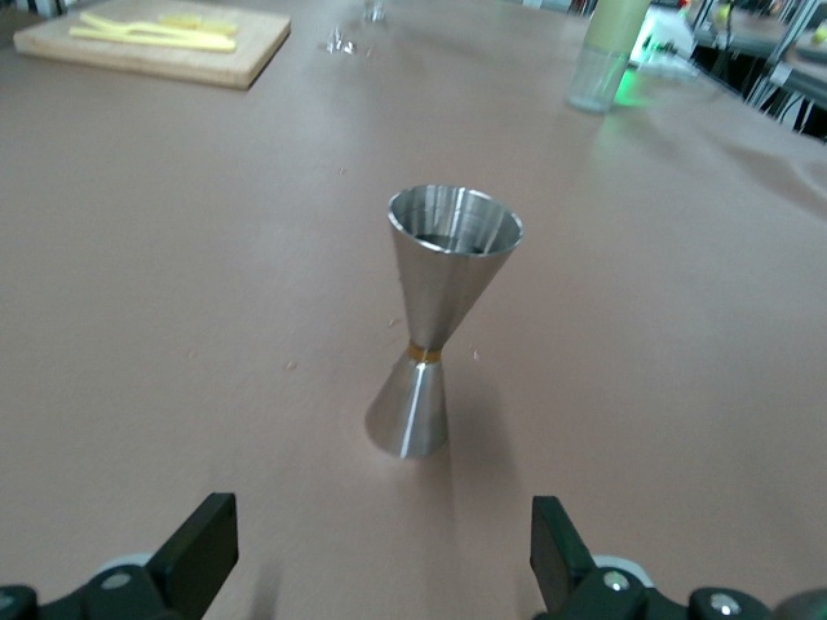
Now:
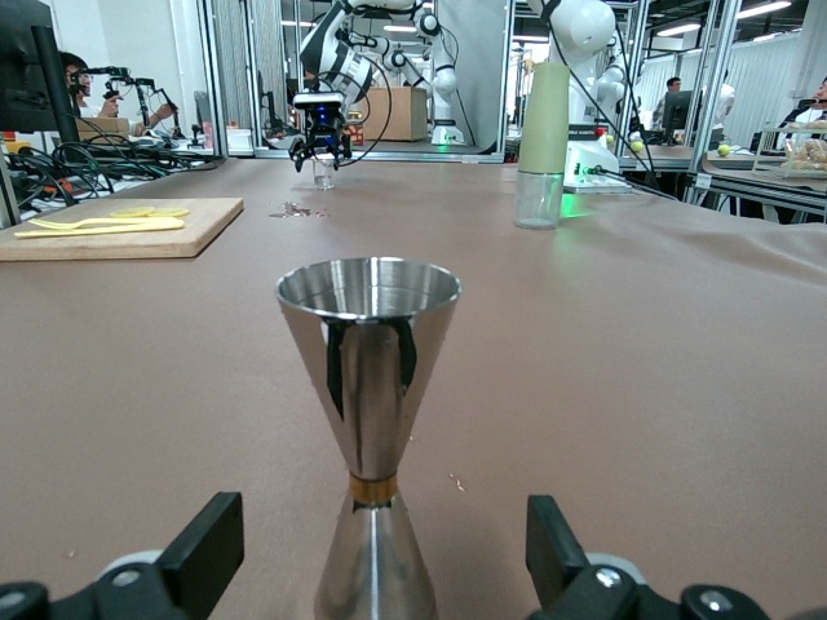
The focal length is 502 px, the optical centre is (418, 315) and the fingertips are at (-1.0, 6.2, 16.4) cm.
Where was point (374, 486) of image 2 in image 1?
[425, 353]
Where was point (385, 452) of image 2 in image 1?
[439, 334]
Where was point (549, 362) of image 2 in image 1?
[569, 262]
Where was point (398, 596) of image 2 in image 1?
[425, 425]
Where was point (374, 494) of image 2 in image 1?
[424, 358]
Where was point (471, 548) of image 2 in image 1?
[477, 401]
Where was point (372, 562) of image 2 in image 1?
[413, 400]
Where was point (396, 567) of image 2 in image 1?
[428, 407]
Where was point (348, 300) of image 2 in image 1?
[434, 217]
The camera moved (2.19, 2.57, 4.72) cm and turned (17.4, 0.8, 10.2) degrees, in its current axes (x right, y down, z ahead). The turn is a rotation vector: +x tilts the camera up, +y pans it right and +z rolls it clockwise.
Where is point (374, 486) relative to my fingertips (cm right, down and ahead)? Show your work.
Match in image 1: (425, 353)
Lens distortion: small
Corrected for the turn = (425, 353) rotated by (-17.4, -0.8, -10.2) degrees = (440, 513)
Disparity in x = 440 − 374 = 66 px
Pixels from centre = 440 − 418 = 22 px
Depth = (focal length × move right − pixels from centre × move ahead) ÷ disparity = (502 × 2.19 − 22 × 4.72) ÷ 66 = (1099.38 − 103.84) ÷ 66 = 995.54 ÷ 66 = 15.1 cm
Right of the camera = (x − centre x) × depth ÷ focal length = (374 − 418) × 15.1 ÷ 502 = -1.3 cm
Down from the camera = (y − centre y) × depth ÷ focal length = (486 − 315) × 15.1 ÷ 502 = 5.1 cm
From the fingertips = (right, down, depth) − fingertips = (-1.3, 5.1, 15.1) − (-1.0, 6.2, 16.4) = (-0.3, -1.1, -1.3) cm
Between the fingers? maybe
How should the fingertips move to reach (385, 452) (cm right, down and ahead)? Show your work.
Match in image 1: (439, 334)
Lens distortion: small
Corrected for the turn = (439, 334) rotated by (-17.4, -0.8, -10.2) degrees = (450, 489)
Disparity in x = 450 − 385 = 65 px
Pixels from centre = 450 − 418 = 32 px
Depth = (focal length × move right − pixels from centre × move ahead) ÷ disparity = (502 × 2.19 − 32 × 4.72) ÷ 65 = (1099.38 − 151.04) ÷ 65 = 948.34 ÷ 65 = 14.6 cm
Right of the camera = (x − centre x) × depth ÷ focal length = (385 − 418) × 14.6 ÷ 502 = -1.0 cm
Down from the camera = (y − centre y) × depth ÷ focal length = (452 − 315) × 14.6 ÷ 502 = 4.0 cm
From the fingertips = (right, down, depth) − fingertips = (-1.0, 4.0, 14.6) − (-1.0, 6.2, 16.4) = (0.0, -2.2, -1.8) cm
Between the fingers? no
